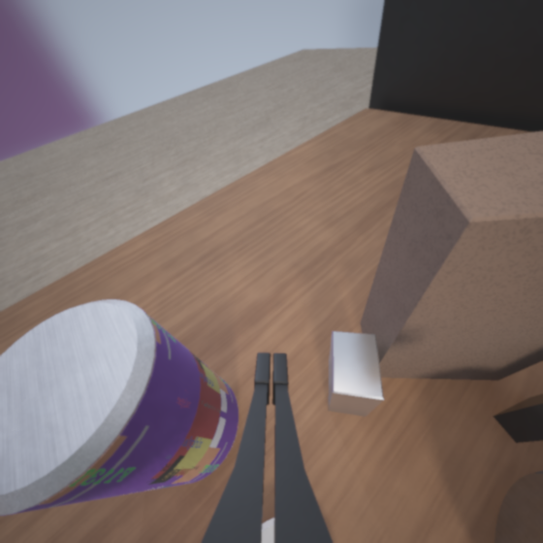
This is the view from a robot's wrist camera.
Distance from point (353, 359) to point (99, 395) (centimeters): 11.3
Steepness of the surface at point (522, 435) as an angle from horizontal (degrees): 90
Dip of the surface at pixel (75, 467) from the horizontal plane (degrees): 45
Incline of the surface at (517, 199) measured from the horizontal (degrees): 0
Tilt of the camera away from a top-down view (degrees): 40
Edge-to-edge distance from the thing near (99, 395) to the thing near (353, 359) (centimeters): 6.4
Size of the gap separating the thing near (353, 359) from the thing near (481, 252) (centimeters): 0.5
